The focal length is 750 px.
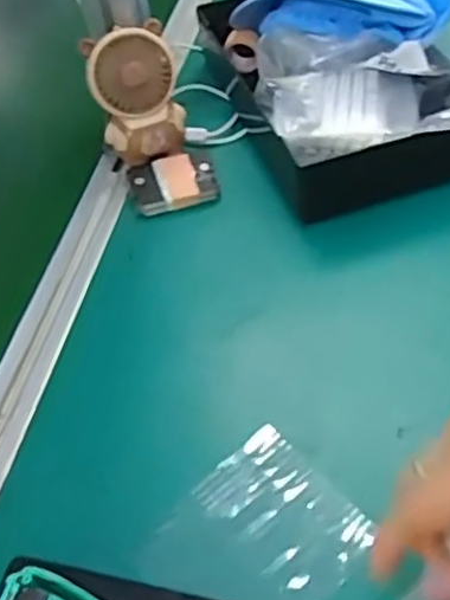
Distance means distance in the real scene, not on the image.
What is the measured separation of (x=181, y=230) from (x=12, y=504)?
8.78 inches

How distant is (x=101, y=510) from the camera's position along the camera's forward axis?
433 mm

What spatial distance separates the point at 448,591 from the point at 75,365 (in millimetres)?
262

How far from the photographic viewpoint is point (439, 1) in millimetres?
574

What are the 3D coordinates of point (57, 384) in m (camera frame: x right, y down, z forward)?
(-0.107, 0.053, 0.485)

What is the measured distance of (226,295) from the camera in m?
0.52

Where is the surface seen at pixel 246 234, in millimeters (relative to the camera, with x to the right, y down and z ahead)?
(16, -48, 548)

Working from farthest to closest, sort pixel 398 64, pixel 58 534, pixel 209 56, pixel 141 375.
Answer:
pixel 209 56 → pixel 398 64 → pixel 141 375 → pixel 58 534

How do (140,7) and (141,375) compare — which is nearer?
(141,375)

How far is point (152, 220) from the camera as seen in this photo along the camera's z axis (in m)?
0.56

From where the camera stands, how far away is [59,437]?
463 millimetres

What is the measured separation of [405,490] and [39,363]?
0.25 metres

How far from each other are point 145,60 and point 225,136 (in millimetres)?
94

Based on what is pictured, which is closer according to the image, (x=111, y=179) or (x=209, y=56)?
(x=111, y=179)

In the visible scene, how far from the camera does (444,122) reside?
0.52 metres

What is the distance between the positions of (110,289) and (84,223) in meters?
0.09

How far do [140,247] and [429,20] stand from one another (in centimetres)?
28.9

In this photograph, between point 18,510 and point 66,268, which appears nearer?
point 18,510

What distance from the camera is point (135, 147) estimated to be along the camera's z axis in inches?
22.77

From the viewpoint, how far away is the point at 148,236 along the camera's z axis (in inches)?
21.66

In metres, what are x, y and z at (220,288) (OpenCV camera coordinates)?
(-0.003, -0.009, 0.525)

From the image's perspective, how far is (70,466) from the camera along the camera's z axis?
1.483 feet

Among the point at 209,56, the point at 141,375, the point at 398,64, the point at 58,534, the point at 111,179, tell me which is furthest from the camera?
the point at 209,56
